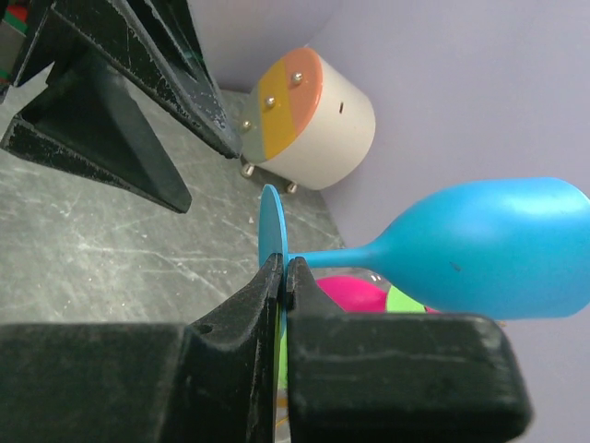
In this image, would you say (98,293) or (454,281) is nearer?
(454,281)

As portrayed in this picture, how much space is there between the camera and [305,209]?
2.827 feet

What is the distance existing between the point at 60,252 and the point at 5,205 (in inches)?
3.23

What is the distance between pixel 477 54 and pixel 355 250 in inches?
25.37

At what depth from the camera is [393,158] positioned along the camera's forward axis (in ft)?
2.622

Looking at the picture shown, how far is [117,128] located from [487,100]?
26.53 inches

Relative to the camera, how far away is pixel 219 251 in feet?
2.062

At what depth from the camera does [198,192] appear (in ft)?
2.149

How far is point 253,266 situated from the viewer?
0.667 metres

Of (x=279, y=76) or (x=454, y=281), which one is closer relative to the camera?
(x=454, y=281)

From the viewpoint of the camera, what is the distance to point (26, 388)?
0.108 ft

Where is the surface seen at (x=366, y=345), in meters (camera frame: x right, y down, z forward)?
(0.007, 0.013, 0.037)

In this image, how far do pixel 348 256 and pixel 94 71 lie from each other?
161 millimetres

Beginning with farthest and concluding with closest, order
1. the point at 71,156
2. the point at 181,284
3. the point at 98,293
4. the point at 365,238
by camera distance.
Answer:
the point at 365,238 > the point at 181,284 > the point at 98,293 > the point at 71,156

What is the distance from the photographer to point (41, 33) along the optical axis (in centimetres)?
12.6

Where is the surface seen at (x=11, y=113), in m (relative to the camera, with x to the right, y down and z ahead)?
(-0.395, -0.144, 0.487)

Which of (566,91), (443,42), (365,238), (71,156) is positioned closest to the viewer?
(71,156)

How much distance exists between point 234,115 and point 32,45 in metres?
0.727

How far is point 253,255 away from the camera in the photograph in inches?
26.72

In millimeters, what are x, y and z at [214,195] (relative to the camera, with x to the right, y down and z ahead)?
(-164, -44, 677)

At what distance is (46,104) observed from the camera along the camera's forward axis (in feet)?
0.513

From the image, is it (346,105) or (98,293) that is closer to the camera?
(98,293)

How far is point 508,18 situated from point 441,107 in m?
0.178
